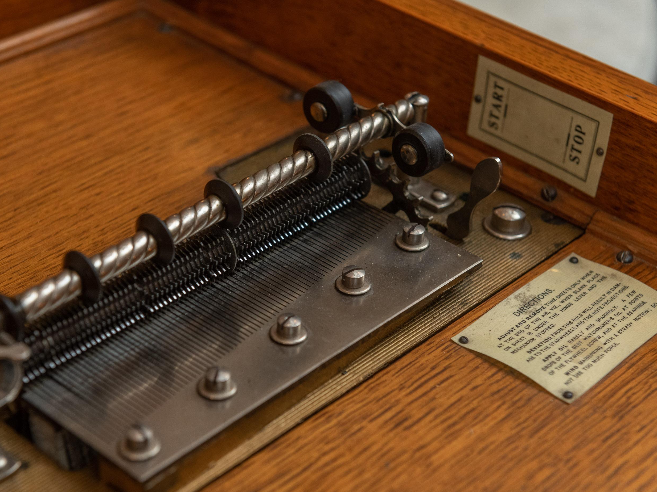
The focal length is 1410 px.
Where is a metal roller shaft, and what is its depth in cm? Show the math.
Location: (198, 217)
Endpoints: (23, 309), (387, 118)
Apparent span = √((387 - 23)² + (309 - 118)²) = 411 px
Actual span ≈ 17.0 cm
Distance from the camera = focal length · actual span / apparent span = 1410 · 17.0 / 411 = 58.3 cm
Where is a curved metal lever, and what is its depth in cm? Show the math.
Location: (476, 194)
Endpoints: (451, 238), (497, 157)
Apparent span = √((497 - 451)² + (238 - 157)²) = 93 px
Actual span ≈ 4.2 cm
Distance from the camera = focal length · actual span / apparent span = 1410 · 4.2 / 93 = 63.7 cm
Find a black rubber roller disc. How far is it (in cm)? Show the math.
Location: (418, 149)
Endpoints: (393, 159), (443, 140)
Apparent span = √((443 - 393)² + (159 - 140)²) = 53 px
Actual span ≈ 2.4 cm
Distance from the camera = focal length · actual span / apparent span = 1410 · 2.4 / 53 = 63.8 cm
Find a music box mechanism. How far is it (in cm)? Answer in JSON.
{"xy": [204, 311], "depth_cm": 59.4}
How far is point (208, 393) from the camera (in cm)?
55.4
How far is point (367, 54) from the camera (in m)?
0.74
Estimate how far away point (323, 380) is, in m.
0.58
